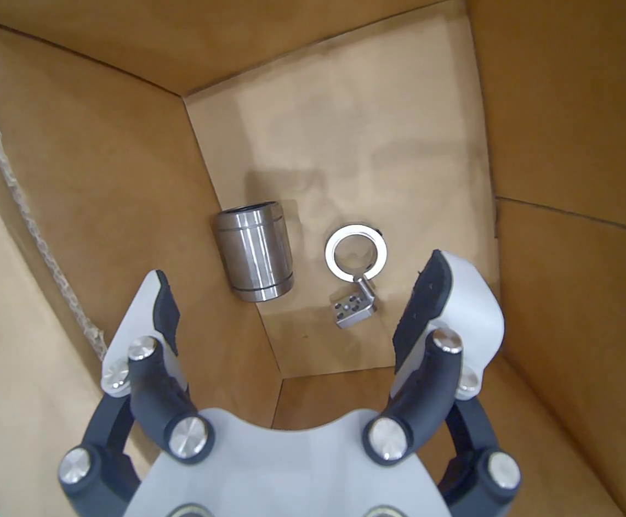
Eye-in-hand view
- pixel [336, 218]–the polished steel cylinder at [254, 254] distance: 7.8 cm
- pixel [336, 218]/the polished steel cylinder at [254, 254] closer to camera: the polished steel cylinder at [254, 254]
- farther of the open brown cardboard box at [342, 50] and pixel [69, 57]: the open brown cardboard box at [342, 50]
